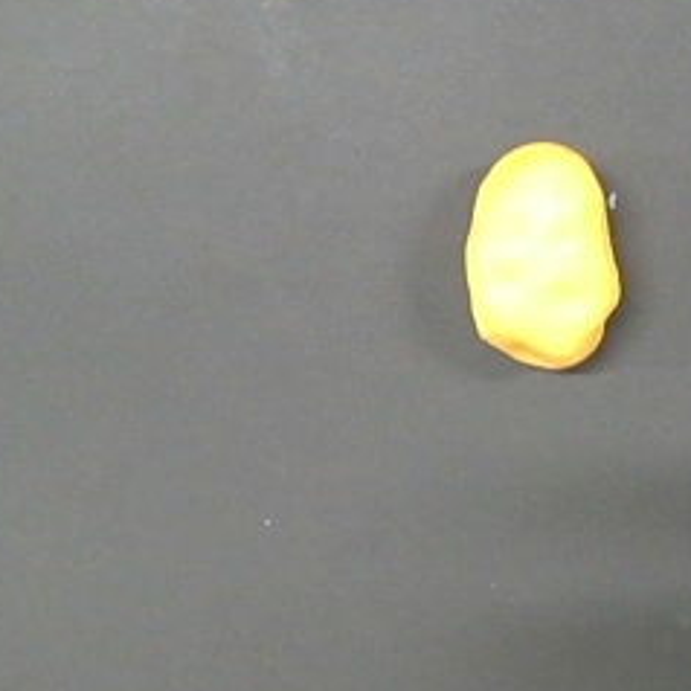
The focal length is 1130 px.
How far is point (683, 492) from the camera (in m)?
0.526
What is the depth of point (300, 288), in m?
0.513
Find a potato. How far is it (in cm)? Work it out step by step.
Position in the image: (547, 256)
Endpoints: (544, 143), (544, 370)
Size in the image = 370 - 143 = 227 px
True size: about 9.4 cm
Distance = focal length * true size / size in the image = 1130 * 9.4 / 227 = 46.8 cm
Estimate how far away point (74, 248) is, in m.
0.511
